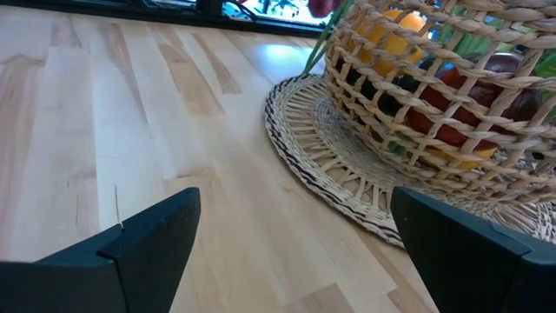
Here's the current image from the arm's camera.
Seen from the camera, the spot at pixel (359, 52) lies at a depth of 0.26 meters.
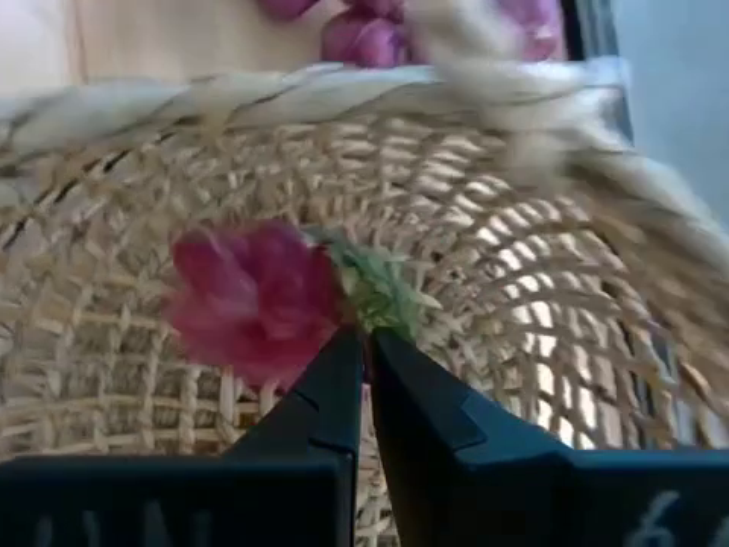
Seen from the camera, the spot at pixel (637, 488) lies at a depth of 0.04 meters.
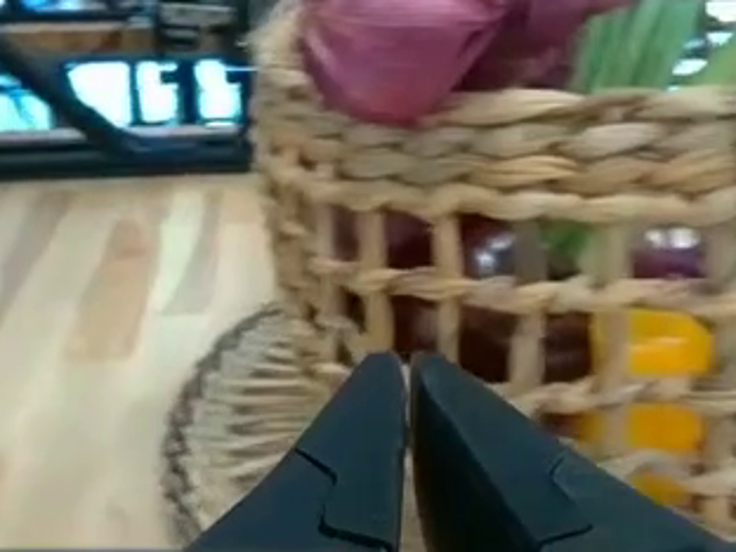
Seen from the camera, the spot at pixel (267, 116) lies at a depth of 0.25 meters.
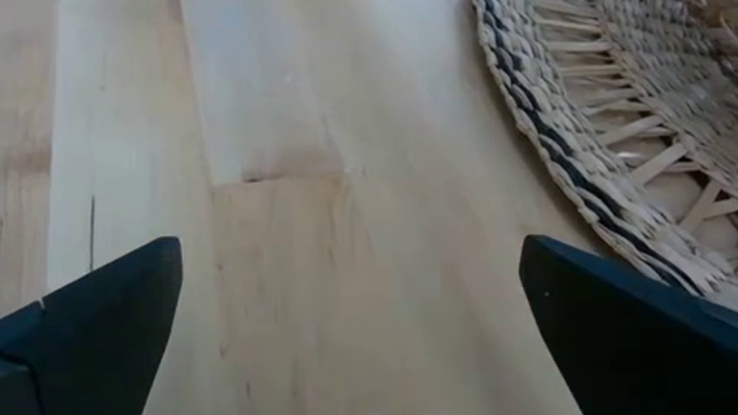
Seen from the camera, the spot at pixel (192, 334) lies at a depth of 0.12 meters.
